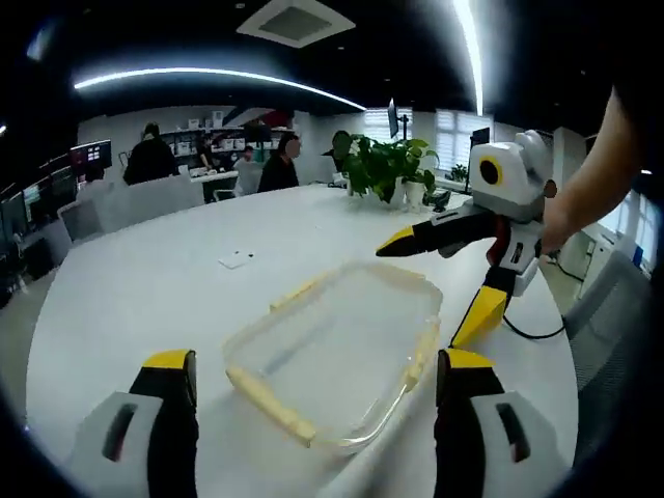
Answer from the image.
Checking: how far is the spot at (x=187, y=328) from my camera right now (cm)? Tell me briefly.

Around 21.2 centimetres.

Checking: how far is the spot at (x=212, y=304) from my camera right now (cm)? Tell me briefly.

Around 26.0 centimetres.

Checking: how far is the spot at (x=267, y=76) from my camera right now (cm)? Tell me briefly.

Around 310.8 centimetres.

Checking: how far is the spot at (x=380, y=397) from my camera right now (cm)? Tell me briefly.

Around 15.3 centimetres.

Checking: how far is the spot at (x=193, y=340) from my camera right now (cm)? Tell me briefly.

Around 19.7 centimetres.

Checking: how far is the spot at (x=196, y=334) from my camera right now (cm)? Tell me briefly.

Around 20.6 centimetres.

